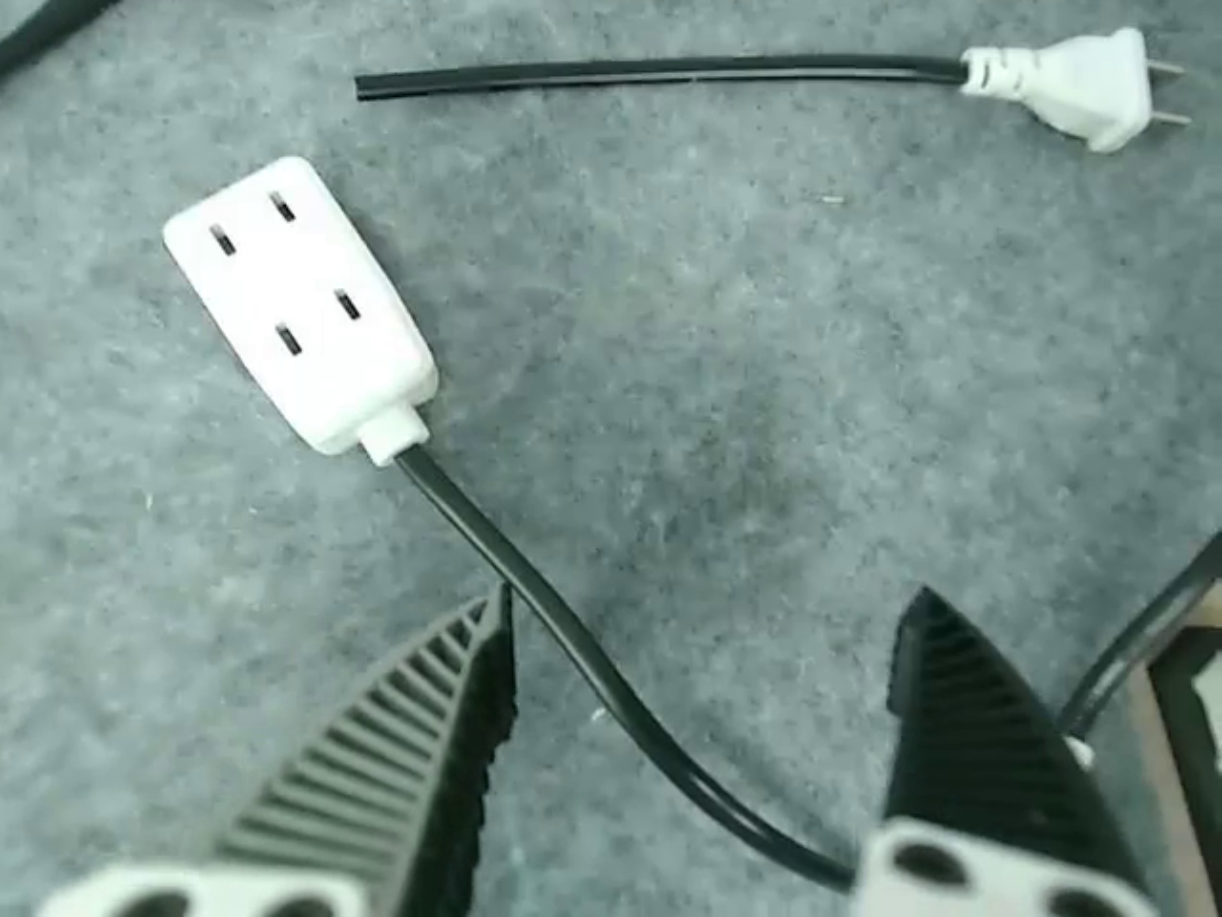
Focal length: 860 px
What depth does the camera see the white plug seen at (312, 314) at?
6.0 in.
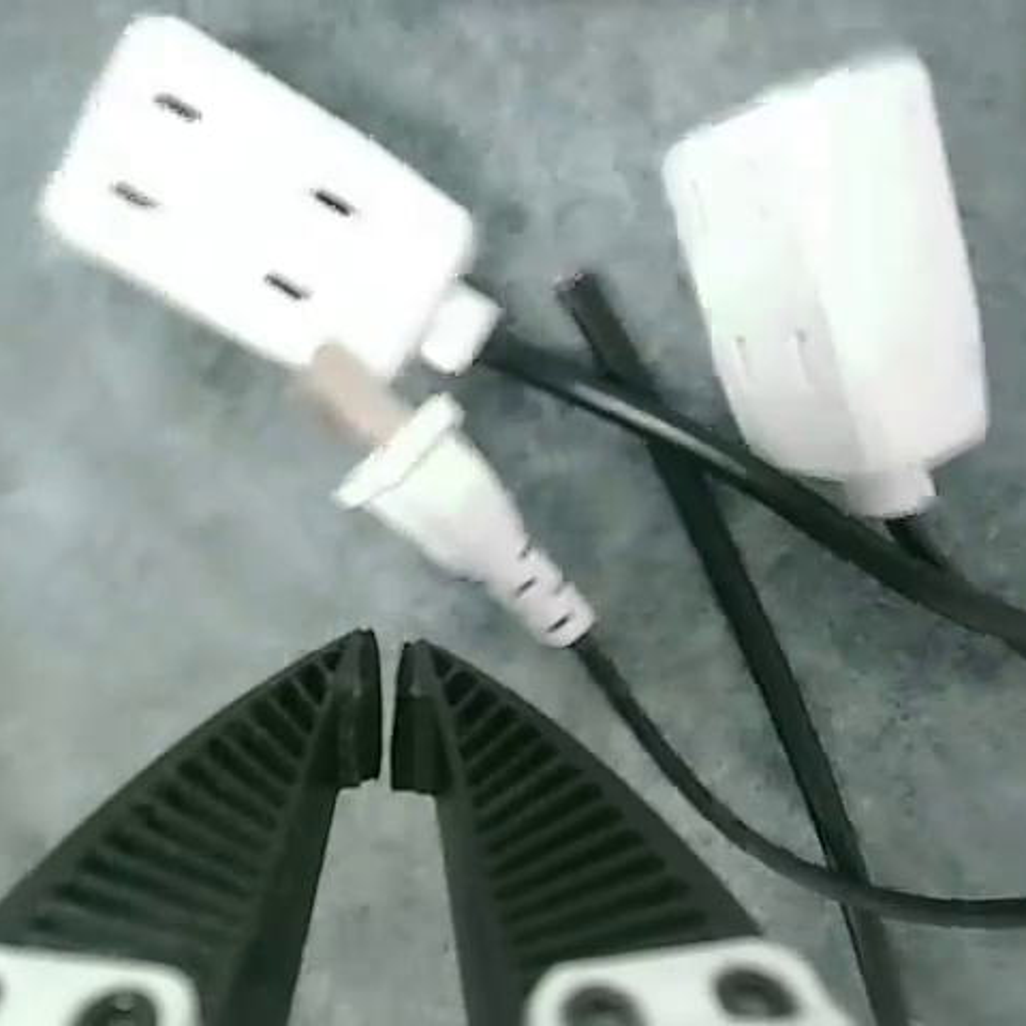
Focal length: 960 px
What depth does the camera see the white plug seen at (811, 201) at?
4.5 in.
